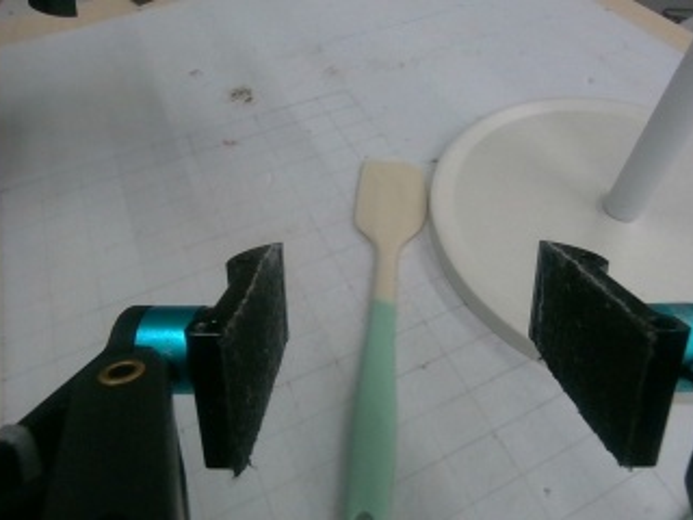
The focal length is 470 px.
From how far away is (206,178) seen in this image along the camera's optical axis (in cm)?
29.8

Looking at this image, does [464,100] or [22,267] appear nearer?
[22,267]

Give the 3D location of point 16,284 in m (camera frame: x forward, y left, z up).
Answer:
(0.254, 0.175, -0.013)

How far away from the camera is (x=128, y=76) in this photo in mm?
375

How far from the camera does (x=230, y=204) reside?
0.927 ft

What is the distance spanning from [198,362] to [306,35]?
392mm

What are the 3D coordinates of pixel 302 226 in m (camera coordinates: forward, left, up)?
(0.270, 0.025, 0.019)

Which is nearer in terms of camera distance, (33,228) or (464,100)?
(33,228)

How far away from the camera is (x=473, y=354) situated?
0.709ft

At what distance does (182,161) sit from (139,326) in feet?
0.84

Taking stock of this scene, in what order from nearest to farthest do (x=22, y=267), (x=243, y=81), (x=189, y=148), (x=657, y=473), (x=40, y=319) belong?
(x=657, y=473) < (x=40, y=319) < (x=22, y=267) < (x=189, y=148) < (x=243, y=81)

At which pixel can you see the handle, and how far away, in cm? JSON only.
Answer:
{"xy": [373, 375], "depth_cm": 20.8}

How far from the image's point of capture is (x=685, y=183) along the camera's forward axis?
261 millimetres

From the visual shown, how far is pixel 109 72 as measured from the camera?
0.38m

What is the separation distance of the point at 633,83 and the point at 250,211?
297 mm

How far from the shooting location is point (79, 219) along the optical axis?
281mm

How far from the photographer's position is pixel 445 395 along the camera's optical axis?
0.673ft

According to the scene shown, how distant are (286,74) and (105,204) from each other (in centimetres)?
16.8
